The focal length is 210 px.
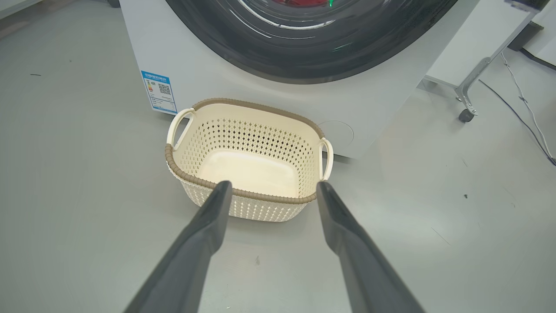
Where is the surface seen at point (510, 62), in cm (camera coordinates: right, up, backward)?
(213.0, 98.0, -179.4)

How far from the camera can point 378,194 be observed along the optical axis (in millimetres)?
589

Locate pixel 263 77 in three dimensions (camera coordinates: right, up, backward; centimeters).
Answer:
(-2.7, 17.8, -41.1)

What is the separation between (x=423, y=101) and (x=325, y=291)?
0.994m

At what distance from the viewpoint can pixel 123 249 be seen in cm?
38.5

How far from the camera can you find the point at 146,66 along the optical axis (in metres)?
0.456

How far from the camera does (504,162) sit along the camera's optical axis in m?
0.830

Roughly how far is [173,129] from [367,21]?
0.355 m

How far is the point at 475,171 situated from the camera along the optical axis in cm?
74.9

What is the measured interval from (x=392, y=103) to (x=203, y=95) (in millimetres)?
424

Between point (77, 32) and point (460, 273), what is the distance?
1452mm

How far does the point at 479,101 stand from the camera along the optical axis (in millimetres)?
1149

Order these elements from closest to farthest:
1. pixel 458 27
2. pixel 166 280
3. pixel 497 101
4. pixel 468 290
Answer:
1. pixel 166 280
2. pixel 458 27
3. pixel 468 290
4. pixel 497 101

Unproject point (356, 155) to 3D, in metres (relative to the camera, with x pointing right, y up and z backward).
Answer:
(0.223, 0.038, -0.597)

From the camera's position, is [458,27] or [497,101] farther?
[497,101]

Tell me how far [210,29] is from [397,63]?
0.336m

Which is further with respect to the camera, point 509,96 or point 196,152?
point 509,96

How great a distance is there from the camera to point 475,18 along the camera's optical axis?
2.500 ft

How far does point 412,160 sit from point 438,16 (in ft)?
1.698

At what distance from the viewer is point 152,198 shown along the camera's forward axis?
1.487 ft

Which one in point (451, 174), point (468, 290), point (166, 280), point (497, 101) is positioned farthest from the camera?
point (497, 101)

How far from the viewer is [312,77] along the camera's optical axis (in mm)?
382

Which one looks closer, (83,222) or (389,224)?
(83,222)
